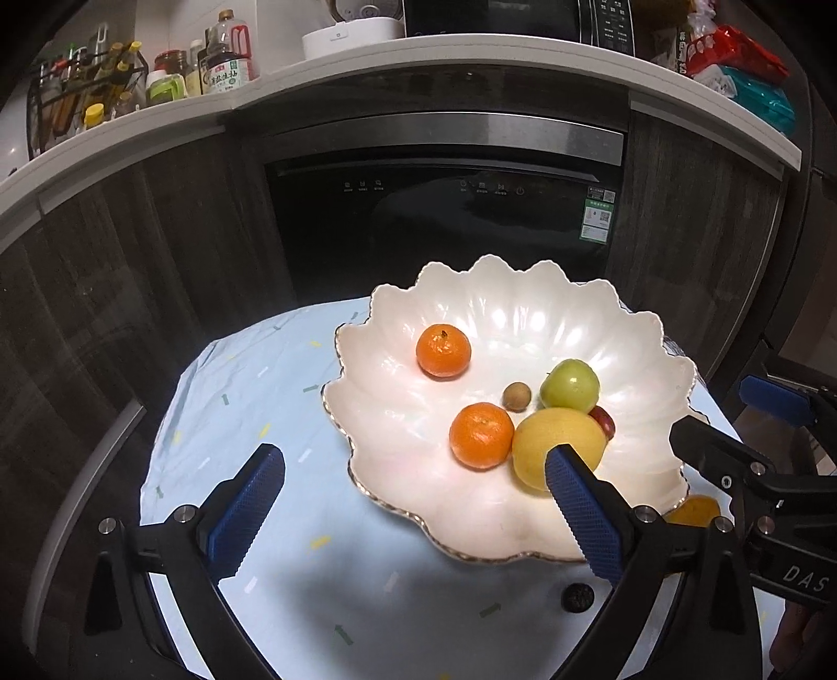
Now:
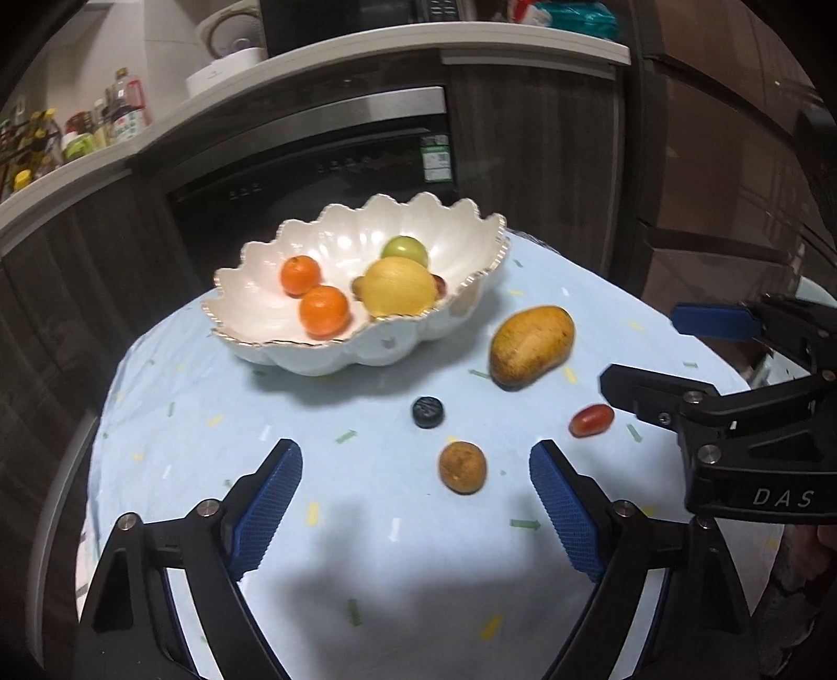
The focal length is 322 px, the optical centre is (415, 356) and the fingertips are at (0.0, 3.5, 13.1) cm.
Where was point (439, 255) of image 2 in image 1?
[608, 370]
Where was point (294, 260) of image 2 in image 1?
[441, 333]
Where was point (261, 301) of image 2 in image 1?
[390, 377]
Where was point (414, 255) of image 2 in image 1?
[586, 391]
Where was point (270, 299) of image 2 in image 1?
[401, 377]
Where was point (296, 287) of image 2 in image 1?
[437, 368]
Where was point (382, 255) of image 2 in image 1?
[550, 384]
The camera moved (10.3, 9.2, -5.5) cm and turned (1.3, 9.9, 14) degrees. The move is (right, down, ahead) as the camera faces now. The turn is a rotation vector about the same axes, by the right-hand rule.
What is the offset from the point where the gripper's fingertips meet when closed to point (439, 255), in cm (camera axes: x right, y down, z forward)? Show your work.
In image 1: (608, 370)
Lens distortion: too large to triangulate
Depth: about 34.6 cm
Right of the camera: about 2.7 cm
Down from the camera: about -11.3 cm
From the fingertips = (right, down, depth) - fingertips = (2.7, -11.3, 34.6) - (0.0, 3.5, 13.1) = (2.7, -14.8, 21.5) cm
Between the fingers? no
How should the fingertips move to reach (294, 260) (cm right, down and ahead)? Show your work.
In image 1: (441, 333)
Lens distortion: too large to triangulate
Depth: about 31.8 cm
Right of the camera: about -12.9 cm
Down from the camera: about -10.2 cm
From the fingertips = (right, down, depth) - fingertips = (-12.9, -10.2, 31.8) - (0.0, 3.5, 13.1) = (-12.9, -13.7, 18.7) cm
Between the fingers? no
